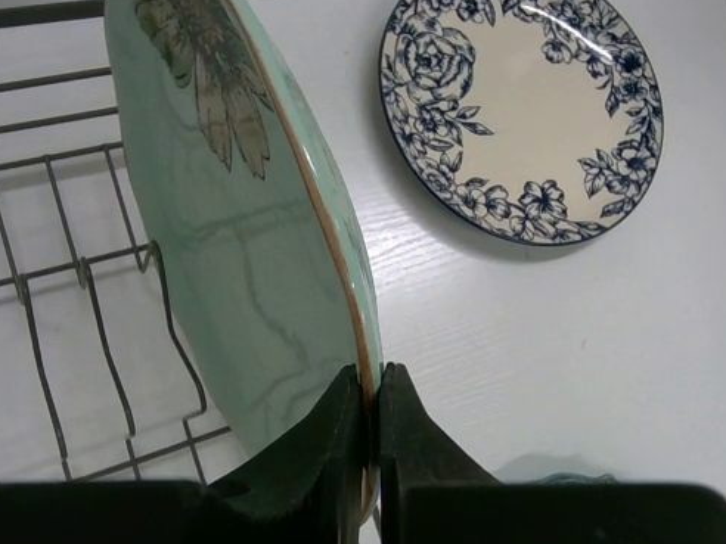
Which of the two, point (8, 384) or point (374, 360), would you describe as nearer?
point (374, 360)

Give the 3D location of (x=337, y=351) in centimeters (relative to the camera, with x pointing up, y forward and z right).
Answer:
(-2.1, 15.3, -0.7)

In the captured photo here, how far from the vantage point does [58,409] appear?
319 millimetres

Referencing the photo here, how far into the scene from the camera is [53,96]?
13.99 inches

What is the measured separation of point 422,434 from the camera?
0.095 meters

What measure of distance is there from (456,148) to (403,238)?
7.4 cm

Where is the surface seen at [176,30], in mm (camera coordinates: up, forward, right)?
(68, 171, -53)

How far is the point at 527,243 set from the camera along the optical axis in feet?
1.240

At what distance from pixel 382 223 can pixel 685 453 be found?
0.270 m

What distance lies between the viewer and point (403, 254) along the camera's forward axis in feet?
1.253

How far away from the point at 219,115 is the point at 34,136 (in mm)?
233

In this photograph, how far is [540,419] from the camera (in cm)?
37.7

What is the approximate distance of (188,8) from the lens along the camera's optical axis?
15.9 cm

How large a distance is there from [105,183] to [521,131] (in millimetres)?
274

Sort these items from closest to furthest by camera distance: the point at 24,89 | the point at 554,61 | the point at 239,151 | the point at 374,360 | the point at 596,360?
the point at 374,360, the point at 239,151, the point at 24,89, the point at 596,360, the point at 554,61

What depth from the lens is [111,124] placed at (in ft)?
1.179

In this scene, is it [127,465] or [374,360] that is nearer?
[374,360]

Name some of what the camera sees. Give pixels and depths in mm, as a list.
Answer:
- pale mint plate (232, 210): 185 mm
